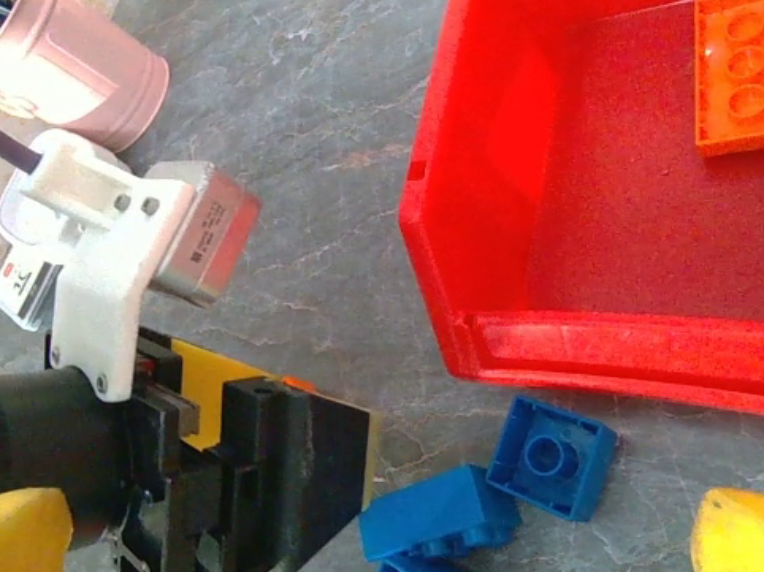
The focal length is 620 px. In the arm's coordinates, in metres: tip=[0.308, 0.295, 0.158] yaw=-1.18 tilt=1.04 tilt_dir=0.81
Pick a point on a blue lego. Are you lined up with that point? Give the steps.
Blue lego: at (555, 453)
Going straight down, the gripper lands at: (632, 553)
Error right in the image ≈ -0.015 m
Error up in the image ≈ 0.030 m
Image right, in the arm's axes = (cos(yaw), sin(yaw)) = (cos(-1.18), sin(-1.18)) = (0.381, -0.925)
Image up, in the arm's axes = (-sin(yaw), cos(yaw)) = (0.925, 0.381)
Move = error right · image right + error up · image up = -0.015 · (0.381, -0.925) + 0.030 · (0.925, 0.381) = (0.022, 0.025) m
Target = tip + move = (0.308, 0.295) + (0.022, 0.025) = (0.330, 0.320) m
Distance to move = √(0.022² + 0.025²) = 0.033 m
Lined up (within 0.02 m)? 0.033 ≥ 0.02, so no
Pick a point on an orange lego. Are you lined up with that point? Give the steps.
Orange lego: at (748, 94)
Going straight down, the gripper lands at: (632, 553)
Error right in the image ≈ 0.069 m
Error up in the image ≈ 0.145 m
Image right, in the arm's axes = (cos(yaw), sin(yaw)) = (cos(-1.18), sin(-1.18)) = (0.381, -0.925)
Image up, in the arm's axes = (-sin(yaw), cos(yaw)) = (0.925, 0.381)
Move = error right · image right + error up · image up = 0.069 · (0.381, -0.925) + 0.145 · (0.925, 0.381) = (0.160, -0.009) m
Target = tip + move = (0.308, 0.295) + (0.160, -0.009) = (0.468, 0.286) m
Distance to move = √(0.160² + (-0.009)²) = 0.160 m
Lined up (within 0.02 m)? 0.160 ≥ 0.02, so no
